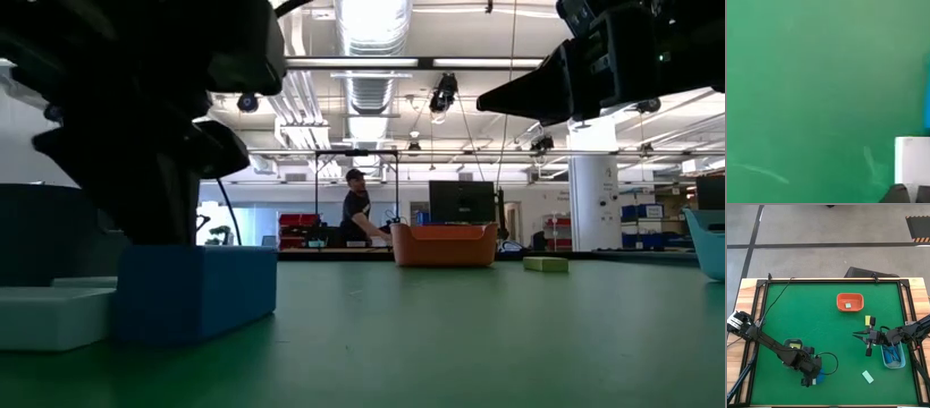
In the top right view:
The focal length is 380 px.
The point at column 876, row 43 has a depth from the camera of 12.1 centimeters.
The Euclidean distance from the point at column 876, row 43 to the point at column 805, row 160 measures 4.4 centimeters.
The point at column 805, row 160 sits 12.0 centimeters from the camera.
